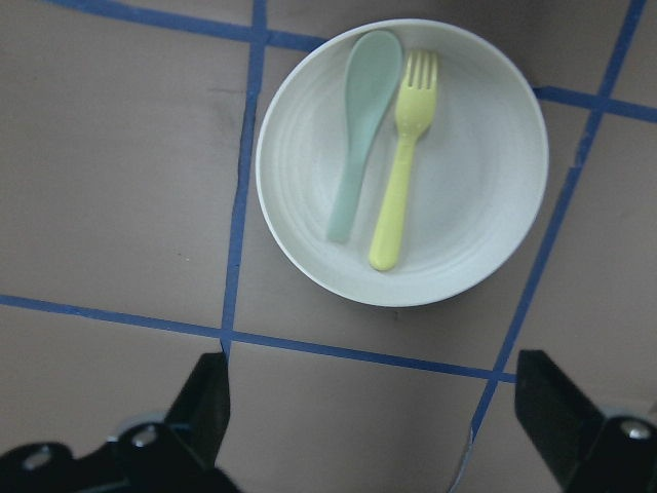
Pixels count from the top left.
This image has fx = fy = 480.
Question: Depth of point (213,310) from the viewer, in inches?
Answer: It's 15.5in away.

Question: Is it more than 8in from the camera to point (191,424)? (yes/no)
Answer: No

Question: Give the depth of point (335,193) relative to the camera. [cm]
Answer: It's 35.6cm away.

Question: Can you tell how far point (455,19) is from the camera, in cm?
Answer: It's about 31.2cm away.

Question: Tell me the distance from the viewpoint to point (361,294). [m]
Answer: It's about 0.369m away.

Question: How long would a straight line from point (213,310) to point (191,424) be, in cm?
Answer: I get 29.4cm.

